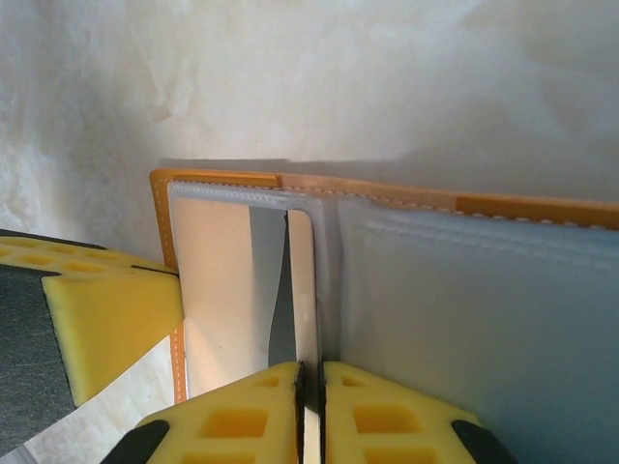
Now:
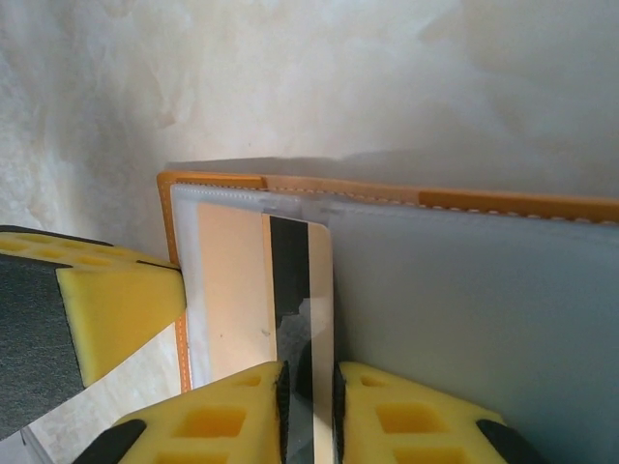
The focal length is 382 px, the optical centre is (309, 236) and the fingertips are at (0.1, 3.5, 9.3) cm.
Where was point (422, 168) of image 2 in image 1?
[459, 170]
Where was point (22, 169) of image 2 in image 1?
[0, 162]
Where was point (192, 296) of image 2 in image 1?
[190, 303]
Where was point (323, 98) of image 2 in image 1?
[343, 90]
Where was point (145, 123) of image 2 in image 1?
[136, 115]
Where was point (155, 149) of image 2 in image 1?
[148, 144]
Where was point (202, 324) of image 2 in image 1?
[200, 333]
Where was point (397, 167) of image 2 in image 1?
[428, 169]
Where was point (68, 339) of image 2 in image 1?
[56, 355]
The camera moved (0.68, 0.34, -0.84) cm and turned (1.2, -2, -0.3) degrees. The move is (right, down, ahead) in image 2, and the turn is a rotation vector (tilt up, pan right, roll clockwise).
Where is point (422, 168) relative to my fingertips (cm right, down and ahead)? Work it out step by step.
Same point in image 1: (459, 170)
Lens distortion: small
With the camera's turn undone = (459, 170) rotated by (-1.2, 2, 0.3) degrees = (474, 178)
Disparity in x = 474 - 422 = 52 px
Pixels from centre = 474 - 309 = 165 px
Depth = (focal length · move right - pixels from centre · move ahead) / disparity = (382 · 0.68 - 165 · (-0.84)) / 52 = (259.76 - (-138.6)) / 52 = 398.36 / 52 = 7.7 cm
Right of the camera = (x - centre x) · depth / focal length = (422 - 309) · 7.7 / 382 = 2.3 cm
Down from the camera = (y - centre y) · depth / focal length = (168 - 236) · 7.7 / 382 = -1.4 cm
Offset = (right, down, depth) - fingertips = (2.3, -1.4, 7.7) - (0.1, 3.5, 9.3) = (2.2, -4.9, -1.6) cm
Between the fingers? no
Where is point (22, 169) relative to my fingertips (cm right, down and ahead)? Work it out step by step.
Same point in image 1: (0, 162)
Lens distortion: small
With the camera's turn undone = (0, 162) rotated by (-1.2, 2, 0.3) degrees = (23, 171)
Disparity in y = 171 - 169 = 2 px, too small to triangulate
Depth ≈ 25.8 cm
Right of the camera ≈ -19.7 cm
Down from the camera ≈ -4.6 cm
Offset = (right, down, depth) - fingertips = (-19.7, -4.6, 25.8) - (0.1, 3.5, 9.3) = (-19.8, -8.1, 16.5) cm
Between the fingers? no
